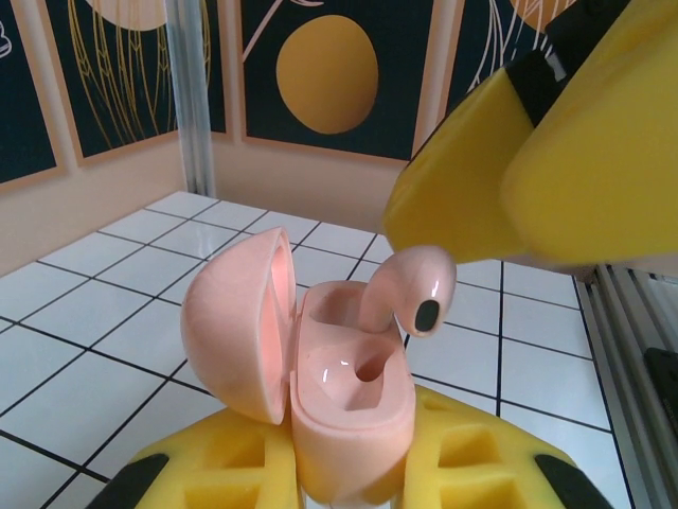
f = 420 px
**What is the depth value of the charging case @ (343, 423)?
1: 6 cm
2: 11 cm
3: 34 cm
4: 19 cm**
1

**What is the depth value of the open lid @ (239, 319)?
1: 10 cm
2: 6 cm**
2

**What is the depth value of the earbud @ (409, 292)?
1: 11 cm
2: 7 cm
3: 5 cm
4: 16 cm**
2

